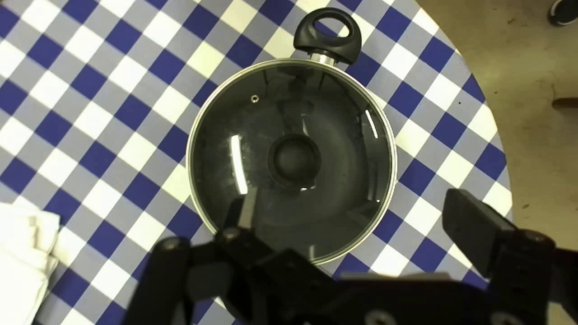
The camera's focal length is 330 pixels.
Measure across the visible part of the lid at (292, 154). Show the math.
Physical size ≈ 25.0 cm
Endpoints: (197, 125), (390, 185)
Size in the image = √((390 − 197)² + (185 − 125)²) = 202 px
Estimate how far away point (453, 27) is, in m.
1.338
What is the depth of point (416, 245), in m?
0.500
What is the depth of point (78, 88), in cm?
49.4
